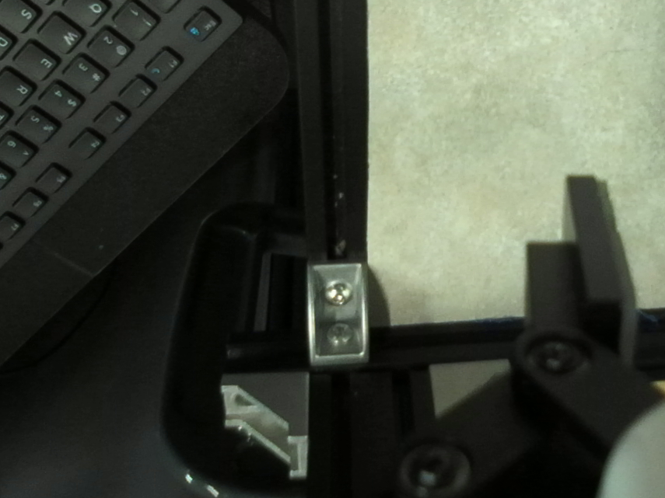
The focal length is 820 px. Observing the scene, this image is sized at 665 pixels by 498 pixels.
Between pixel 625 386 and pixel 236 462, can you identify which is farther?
pixel 236 462

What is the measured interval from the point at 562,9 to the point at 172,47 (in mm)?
228

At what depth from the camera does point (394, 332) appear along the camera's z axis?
11.78 inches

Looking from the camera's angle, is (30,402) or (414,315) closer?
(414,315)

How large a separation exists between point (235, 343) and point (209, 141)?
18.0cm

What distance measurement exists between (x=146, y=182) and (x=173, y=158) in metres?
0.021

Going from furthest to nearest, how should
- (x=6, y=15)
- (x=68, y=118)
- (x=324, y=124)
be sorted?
(x=68, y=118) → (x=6, y=15) → (x=324, y=124)

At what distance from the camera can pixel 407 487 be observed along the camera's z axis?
0.097 meters

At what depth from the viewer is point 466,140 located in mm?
255

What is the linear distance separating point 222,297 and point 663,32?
0.752 ft

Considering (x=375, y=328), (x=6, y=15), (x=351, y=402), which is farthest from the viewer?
(x=6, y=15)

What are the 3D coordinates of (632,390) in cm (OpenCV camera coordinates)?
(3.5, 1.7, 9.4)

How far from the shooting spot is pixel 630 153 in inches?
10.16

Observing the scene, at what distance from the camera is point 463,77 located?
24.1 cm

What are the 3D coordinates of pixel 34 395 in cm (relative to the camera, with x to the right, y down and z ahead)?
(-27.0, 13.4, 84.9)

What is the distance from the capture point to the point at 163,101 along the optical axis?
0.424m

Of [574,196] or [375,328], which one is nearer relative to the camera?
[574,196]

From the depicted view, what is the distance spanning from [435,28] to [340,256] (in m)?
0.088

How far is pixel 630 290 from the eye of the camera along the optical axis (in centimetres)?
11.1

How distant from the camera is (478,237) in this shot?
10.97 inches

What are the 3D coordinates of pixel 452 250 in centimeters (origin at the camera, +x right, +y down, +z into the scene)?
(4.1, 0.1, 28.2)

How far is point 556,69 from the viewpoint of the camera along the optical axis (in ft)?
0.786

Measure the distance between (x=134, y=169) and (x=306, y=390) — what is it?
21.6 cm
